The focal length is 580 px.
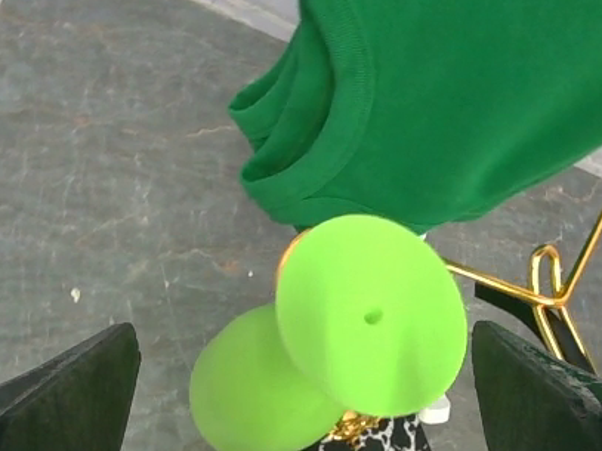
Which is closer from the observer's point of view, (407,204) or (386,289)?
(386,289)

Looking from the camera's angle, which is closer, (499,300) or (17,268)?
(499,300)

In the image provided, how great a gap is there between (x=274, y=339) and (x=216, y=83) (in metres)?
0.37

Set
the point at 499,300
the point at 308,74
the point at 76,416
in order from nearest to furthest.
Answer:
the point at 76,416, the point at 499,300, the point at 308,74

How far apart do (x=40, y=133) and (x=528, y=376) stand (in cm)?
48.1

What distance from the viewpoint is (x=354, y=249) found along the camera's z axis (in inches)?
8.36

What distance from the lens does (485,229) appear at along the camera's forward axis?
2.030 feet

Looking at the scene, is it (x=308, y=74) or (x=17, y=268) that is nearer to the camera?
(x=308, y=74)

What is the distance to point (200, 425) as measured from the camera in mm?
319

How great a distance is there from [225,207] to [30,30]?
23.8 centimetres

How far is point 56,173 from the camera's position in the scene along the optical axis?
1.592ft

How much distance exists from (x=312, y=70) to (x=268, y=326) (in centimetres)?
14.0

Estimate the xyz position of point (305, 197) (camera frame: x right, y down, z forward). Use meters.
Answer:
(0.003, -0.018, 0.375)

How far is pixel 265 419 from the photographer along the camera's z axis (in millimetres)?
266

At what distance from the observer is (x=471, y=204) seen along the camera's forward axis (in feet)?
1.04

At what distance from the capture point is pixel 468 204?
1.038ft

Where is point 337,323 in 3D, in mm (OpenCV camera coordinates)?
(13, 34, 198)

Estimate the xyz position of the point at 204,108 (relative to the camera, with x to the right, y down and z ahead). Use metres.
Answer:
(-0.092, -0.111, 0.559)

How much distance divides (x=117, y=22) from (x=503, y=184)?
16.69 inches

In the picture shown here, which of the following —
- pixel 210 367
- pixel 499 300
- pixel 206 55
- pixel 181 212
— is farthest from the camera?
pixel 206 55

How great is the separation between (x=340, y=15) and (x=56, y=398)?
0.739 ft

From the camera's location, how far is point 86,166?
0.50 meters

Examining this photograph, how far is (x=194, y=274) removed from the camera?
0.49 metres
